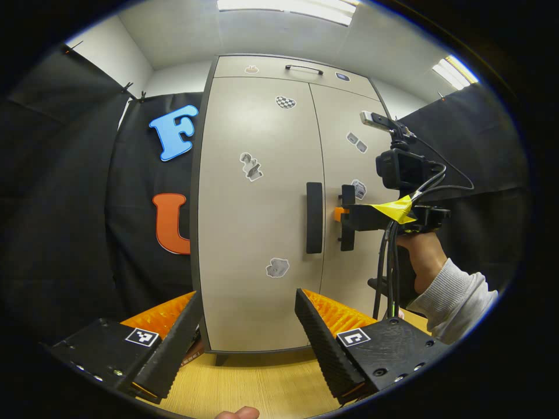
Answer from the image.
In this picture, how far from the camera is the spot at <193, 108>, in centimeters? Roughly 69 cm from the viewpoint.
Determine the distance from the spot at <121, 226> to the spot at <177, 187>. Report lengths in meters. Around 0.34 m, point to point.
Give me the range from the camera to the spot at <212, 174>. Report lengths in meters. Approximately 0.32 m.
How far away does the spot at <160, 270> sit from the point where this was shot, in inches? Somewhere near 25 in.
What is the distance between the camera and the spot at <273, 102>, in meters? I'd estimate 0.35 m.
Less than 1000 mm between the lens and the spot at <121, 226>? yes
